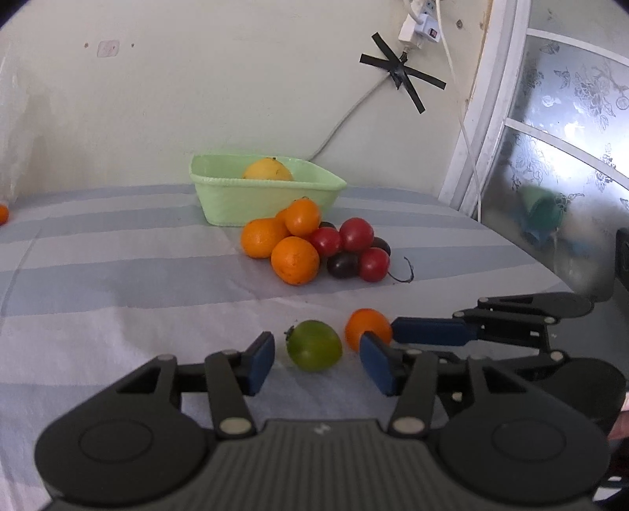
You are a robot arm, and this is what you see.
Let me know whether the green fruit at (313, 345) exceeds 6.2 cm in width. no
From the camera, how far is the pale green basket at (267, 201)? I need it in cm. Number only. 27.0
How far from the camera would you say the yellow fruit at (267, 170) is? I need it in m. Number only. 0.306
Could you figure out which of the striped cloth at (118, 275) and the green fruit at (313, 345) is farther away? striped cloth
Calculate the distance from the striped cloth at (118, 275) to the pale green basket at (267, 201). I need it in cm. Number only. 15.2
